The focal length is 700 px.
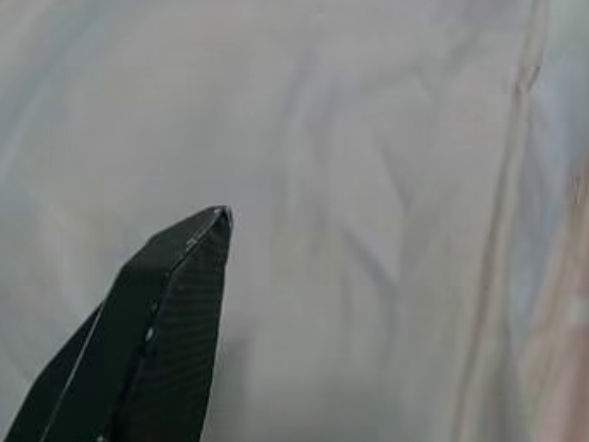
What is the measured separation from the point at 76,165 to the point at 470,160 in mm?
109

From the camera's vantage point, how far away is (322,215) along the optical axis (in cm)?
17.0

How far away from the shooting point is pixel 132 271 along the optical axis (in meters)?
0.096

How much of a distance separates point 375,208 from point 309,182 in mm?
19

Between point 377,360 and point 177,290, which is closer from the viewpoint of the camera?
point 177,290

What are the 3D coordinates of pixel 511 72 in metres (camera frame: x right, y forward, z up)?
(0.060, 0.185, 0.041)

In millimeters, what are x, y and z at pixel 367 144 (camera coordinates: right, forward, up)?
(19, 181, 20)

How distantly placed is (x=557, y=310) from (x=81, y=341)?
7.45 inches

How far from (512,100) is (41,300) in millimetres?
129

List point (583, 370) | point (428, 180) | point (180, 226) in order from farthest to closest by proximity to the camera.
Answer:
point (583, 370) → point (428, 180) → point (180, 226)

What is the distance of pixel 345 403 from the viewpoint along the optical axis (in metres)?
0.150

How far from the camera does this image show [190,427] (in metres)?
0.094

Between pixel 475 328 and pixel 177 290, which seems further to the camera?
pixel 475 328

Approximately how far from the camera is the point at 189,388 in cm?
9.4

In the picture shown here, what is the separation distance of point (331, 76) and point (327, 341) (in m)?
0.079

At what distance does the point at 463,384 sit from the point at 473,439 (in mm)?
11

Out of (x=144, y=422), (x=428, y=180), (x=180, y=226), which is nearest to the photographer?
(x=144, y=422)

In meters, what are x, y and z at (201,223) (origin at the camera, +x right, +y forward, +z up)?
(-0.014, 0.112, 0.000)

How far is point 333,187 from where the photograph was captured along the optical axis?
6.83 inches

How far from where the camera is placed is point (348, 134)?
183 mm

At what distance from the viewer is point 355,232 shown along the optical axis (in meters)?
0.166

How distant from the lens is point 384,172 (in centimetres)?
17.5

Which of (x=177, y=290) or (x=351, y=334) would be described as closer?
(x=177, y=290)
